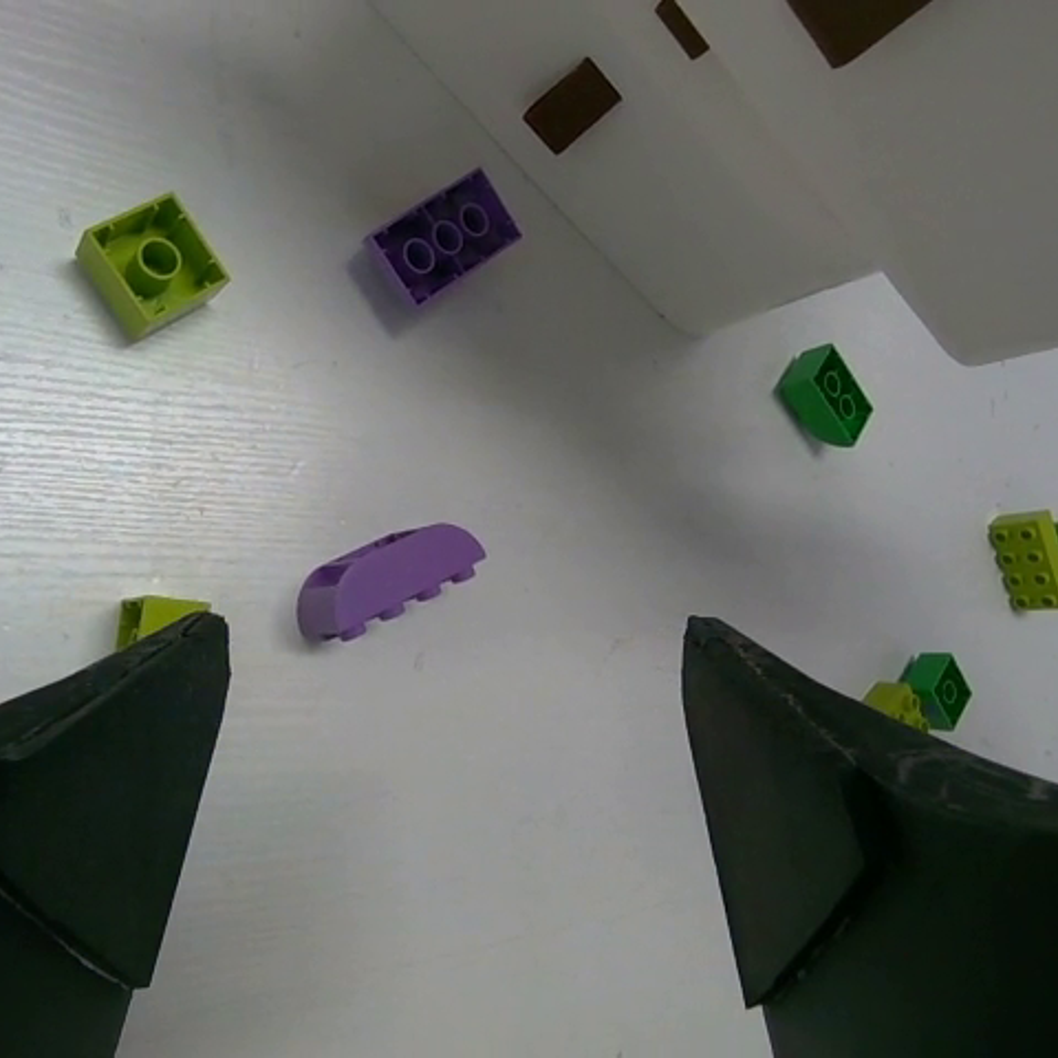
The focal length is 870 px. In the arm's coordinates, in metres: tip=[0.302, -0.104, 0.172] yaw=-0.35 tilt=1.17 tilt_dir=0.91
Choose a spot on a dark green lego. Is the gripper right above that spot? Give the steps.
Dark green lego: at (935, 677)
Where the gripper would land: (179, 662)
Error right in the picture ≈ 0.410 m
Error up in the picture ≈ 0.000 m
Picture right, in the arm's axes = (cos(yaw), sin(yaw)) = (cos(-0.35), sin(-0.35)) = (0.939, -0.343)
Picture up, in the arm's axes = (-sin(yaw), cos(yaw)) = (0.343, 0.939)
Move = error right × picture right + error up × picture up = 0.410 × (0.939, -0.343) + 0.000 × (0.343, 0.939) = (0.385, -0.141) m
Target = tip + move = (0.302, -0.104) + (0.385, -0.141) = (0.687, -0.245) m
Distance to move = √(0.385² + (-0.141)²) = 0.410 m
Lined up (within 0.02 m)? 0.410 ≥ 0.02, so no
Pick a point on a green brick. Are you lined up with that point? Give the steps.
Green brick: at (148, 258)
Where the gripper would land: (179, 662)
Error right in the picture ≈ -0.023 m
Error up in the picture ≈ 0.126 m
Picture right, in the arm's axes = (cos(yaw), sin(yaw)) = (cos(-0.35), sin(-0.35)) = (0.939, -0.343)
Picture up, in the arm's axes = (-sin(yaw), cos(yaw)) = (0.343, 0.939)
Move = error right × picture right + error up × picture up = -0.023 × (0.939, -0.343) + 0.126 × (0.343, 0.939) = (0.022, 0.126) m
Target = tip + move = (0.302, -0.104) + (0.022, 0.126) = (0.324, 0.022) m
Distance to move = √(0.022² + 0.126²) = 0.128 m
Lined up (within 0.02 m)? 0.128 ≥ 0.02, so no
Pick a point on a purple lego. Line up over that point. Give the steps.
Purple lego: at (362, 585)
Where the gripper would land: (179, 662)
Error right in the picture ≈ 0.048 m
Error up in the picture ≈ 0.025 m
Picture right, in the arm's axes = (cos(yaw), sin(yaw)) = (cos(-0.35), sin(-0.35)) = (0.939, -0.343)
Picture up, in the arm's axes = (-sin(yaw), cos(yaw)) = (0.343, 0.939)
Move = error right × picture right + error up × picture up = 0.048 × (0.939, -0.343) + 0.025 × (0.343, 0.939) = (0.054, 0.007) m
Target = tip + move = (0.302, -0.104) + (0.054, 0.007) = (0.356, -0.097) m
Distance to move = √(0.054² + 0.007²) = 0.054 m
Lined up before moving (within 0.02 m)? 0.054 ≥ 0.02, so no
